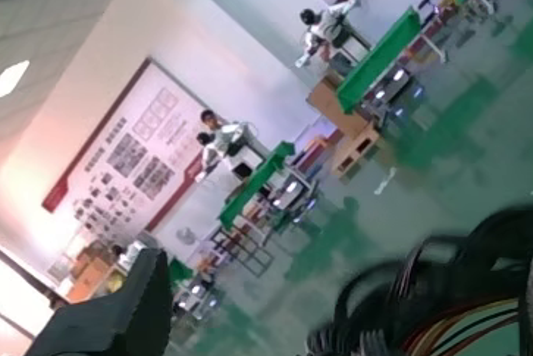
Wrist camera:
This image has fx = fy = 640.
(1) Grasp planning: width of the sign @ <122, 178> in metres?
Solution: I'd say 1.01 metres.
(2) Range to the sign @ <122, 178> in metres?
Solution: 6.53 metres, roughly.
